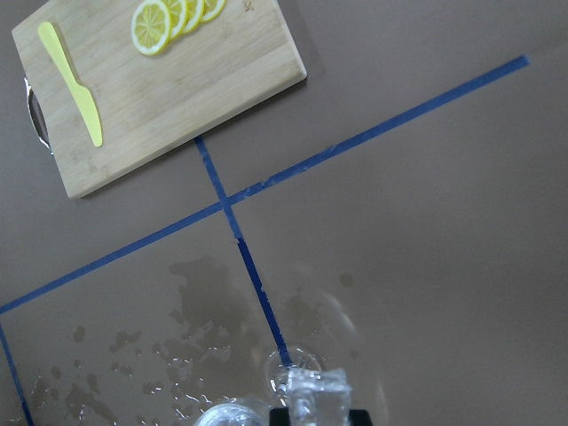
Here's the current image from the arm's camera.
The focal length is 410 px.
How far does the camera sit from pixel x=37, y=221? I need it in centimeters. 54.9 centimeters
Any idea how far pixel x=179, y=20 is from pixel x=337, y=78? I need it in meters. 0.184 meters
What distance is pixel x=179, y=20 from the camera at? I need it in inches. 17.4 inches
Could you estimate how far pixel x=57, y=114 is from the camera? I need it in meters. 0.511 meters
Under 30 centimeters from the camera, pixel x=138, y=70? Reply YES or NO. NO
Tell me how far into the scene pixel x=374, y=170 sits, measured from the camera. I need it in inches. 16.0 inches
